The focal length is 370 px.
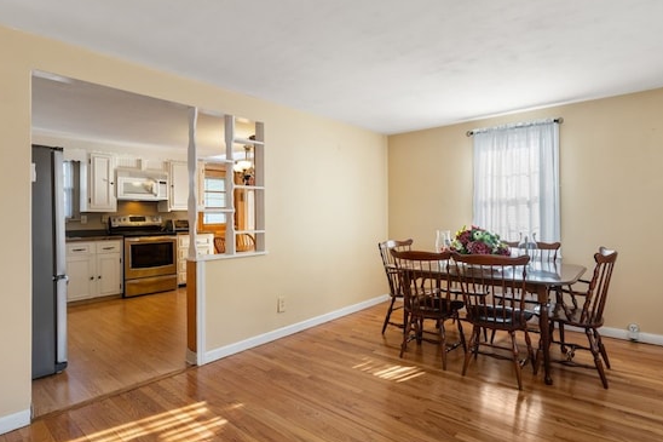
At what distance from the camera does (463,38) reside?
248 cm

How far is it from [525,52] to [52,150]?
12.1 feet

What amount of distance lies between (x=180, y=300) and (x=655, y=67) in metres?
5.97

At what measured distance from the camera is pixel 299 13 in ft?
7.11

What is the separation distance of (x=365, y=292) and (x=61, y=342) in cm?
338

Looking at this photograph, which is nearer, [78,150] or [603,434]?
[603,434]

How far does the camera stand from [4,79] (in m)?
2.21

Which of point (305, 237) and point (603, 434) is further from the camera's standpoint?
point (305, 237)

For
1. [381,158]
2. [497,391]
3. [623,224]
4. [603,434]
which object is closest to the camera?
[603,434]

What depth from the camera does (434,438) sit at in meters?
2.07

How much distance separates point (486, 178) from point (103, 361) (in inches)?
175

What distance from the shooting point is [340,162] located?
4.70 meters

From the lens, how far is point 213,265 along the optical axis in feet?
10.9

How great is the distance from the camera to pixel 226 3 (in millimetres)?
2060

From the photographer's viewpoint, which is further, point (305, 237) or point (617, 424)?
point (305, 237)

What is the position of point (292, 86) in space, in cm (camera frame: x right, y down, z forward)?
(-36, -123, 339)

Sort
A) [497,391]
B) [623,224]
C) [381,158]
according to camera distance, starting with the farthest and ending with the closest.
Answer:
[381,158], [623,224], [497,391]

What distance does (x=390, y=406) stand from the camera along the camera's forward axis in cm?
244

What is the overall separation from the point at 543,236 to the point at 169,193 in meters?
5.78

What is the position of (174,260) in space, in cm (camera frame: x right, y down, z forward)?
(-260, 66, 618)

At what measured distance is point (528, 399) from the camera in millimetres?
2507

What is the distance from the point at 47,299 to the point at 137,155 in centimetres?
390

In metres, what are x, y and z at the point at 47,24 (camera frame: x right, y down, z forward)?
(-1.72, -1.19, 2.26)
